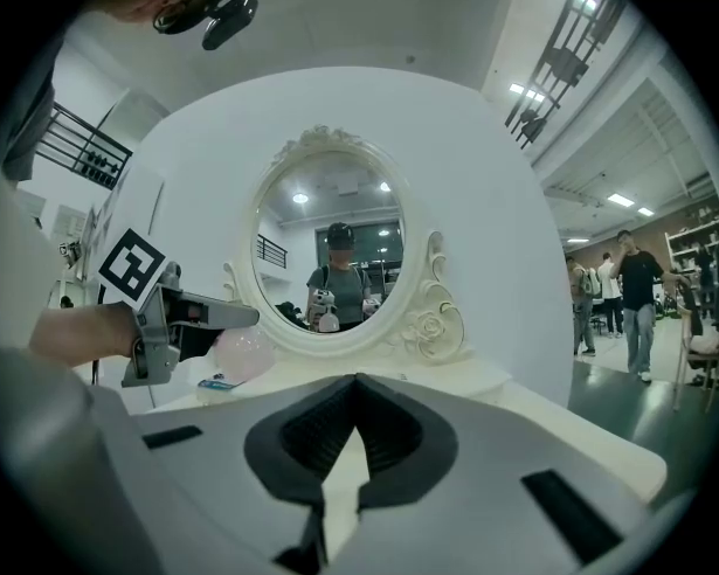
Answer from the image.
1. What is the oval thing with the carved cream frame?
A mirror
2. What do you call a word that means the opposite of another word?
It is called an antonym.
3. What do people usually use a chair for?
A chair is normally used for sitting on.
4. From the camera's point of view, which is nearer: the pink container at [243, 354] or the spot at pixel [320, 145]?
pink container at [243, 354]
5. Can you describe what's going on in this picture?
A gripper is held over a cream-colored dressing table with an ornate mirror, while a second gripper holds or touches a pinkish rounded object and people stand in a large indoor space behind.
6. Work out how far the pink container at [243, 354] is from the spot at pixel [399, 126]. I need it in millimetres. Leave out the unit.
745
